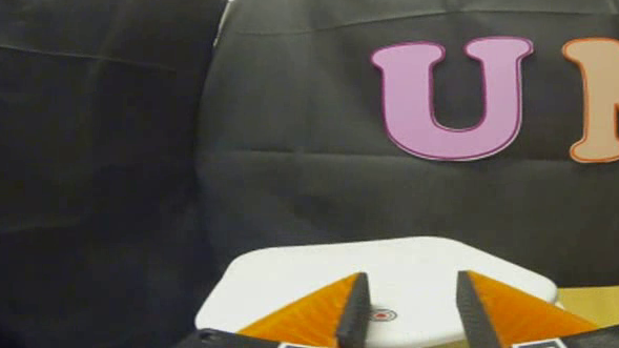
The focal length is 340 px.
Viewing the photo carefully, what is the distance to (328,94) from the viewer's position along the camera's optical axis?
69.3cm

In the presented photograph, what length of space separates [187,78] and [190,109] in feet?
0.283

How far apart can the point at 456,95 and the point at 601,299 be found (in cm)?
53.7

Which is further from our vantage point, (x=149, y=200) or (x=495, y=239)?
(x=149, y=200)

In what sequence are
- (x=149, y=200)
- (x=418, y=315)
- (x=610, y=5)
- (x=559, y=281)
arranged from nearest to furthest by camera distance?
(x=418, y=315) → (x=610, y=5) → (x=559, y=281) → (x=149, y=200)

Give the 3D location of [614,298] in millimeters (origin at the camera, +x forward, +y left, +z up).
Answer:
(378, -526, -295)

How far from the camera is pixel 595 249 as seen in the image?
0.434m

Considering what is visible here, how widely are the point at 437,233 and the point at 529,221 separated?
0.185m

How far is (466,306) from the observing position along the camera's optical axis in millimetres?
120

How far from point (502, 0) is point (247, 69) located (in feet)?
1.986

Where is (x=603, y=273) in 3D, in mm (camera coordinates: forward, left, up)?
(428, -541, -251)

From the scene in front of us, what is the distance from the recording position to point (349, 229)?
2.275ft

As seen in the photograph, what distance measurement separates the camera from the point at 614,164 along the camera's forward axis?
1.268 ft

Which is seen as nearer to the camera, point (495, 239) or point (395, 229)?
point (495, 239)

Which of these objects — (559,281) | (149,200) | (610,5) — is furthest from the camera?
(149,200)

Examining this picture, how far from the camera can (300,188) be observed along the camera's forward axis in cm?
72.6

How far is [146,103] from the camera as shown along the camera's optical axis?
663 millimetres

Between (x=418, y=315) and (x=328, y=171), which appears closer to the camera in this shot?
(x=418, y=315)

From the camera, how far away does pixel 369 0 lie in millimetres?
642

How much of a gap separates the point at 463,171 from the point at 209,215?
0.614 metres

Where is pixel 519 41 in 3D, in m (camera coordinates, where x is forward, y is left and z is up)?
(0.451, -0.357, 0.267)

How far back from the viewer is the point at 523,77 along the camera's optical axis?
0.459 meters

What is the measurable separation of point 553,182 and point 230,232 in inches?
28.43
